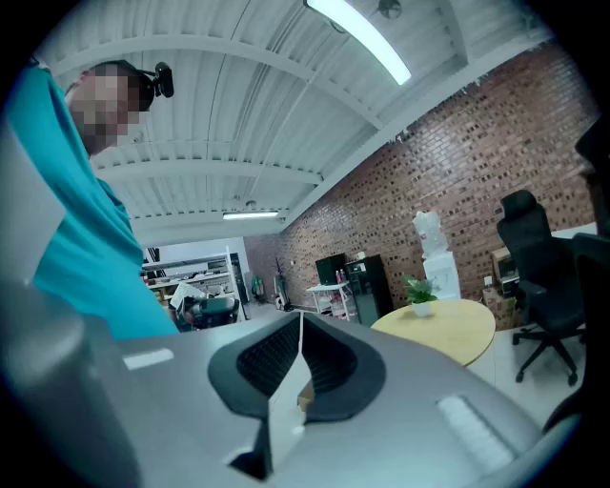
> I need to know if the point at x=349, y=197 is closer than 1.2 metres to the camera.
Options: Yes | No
No
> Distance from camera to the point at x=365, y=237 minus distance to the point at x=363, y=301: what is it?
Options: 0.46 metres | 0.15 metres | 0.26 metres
0.46 metres
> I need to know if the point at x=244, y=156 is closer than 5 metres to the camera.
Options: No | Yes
Yes
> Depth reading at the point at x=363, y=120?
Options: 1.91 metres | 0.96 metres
1.91 metres
